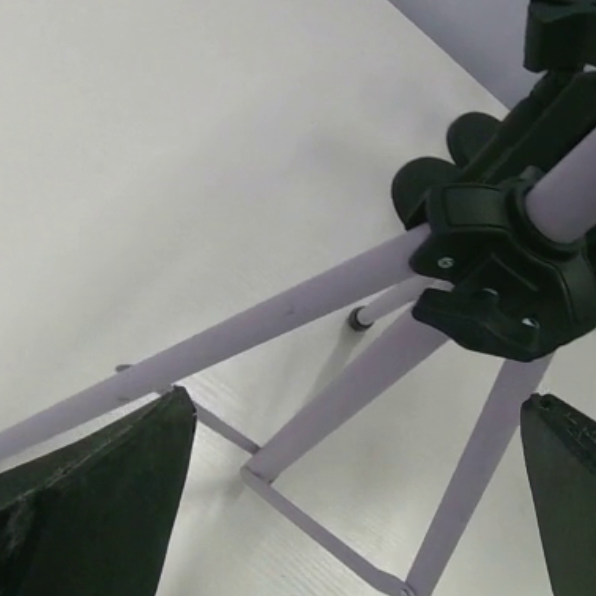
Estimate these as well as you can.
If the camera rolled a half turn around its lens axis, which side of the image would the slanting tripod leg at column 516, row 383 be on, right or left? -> left
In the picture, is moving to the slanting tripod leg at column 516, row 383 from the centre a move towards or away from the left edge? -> away from
